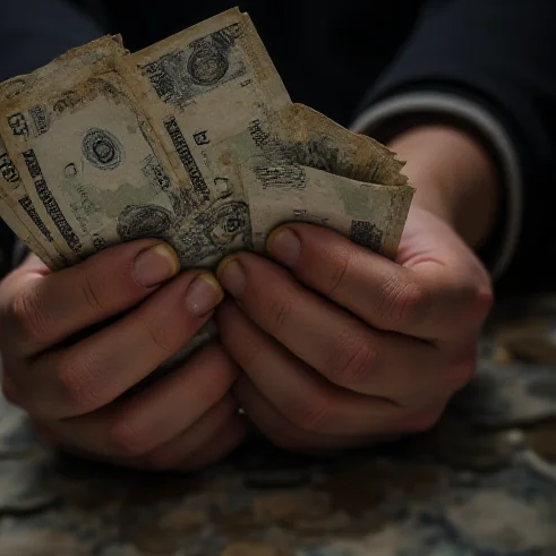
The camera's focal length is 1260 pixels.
<question>What's the depth of the sleeve cuff at (475,120) in this frame (millimeters)? Digits only.</question>
<answer>518</answer>
